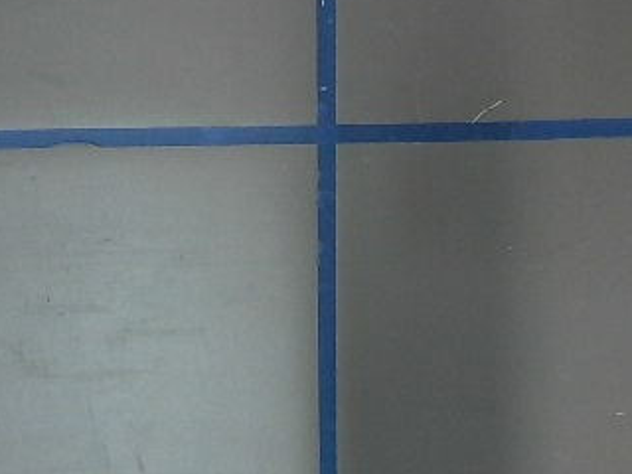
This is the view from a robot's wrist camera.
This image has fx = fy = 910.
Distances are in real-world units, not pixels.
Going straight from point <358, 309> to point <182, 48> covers 168 millimetres.
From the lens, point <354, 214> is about 496 millimetres away.
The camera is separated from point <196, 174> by 491 millimetres.
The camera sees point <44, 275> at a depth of 493 millimetres.
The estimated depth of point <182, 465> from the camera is 508 millimetres.
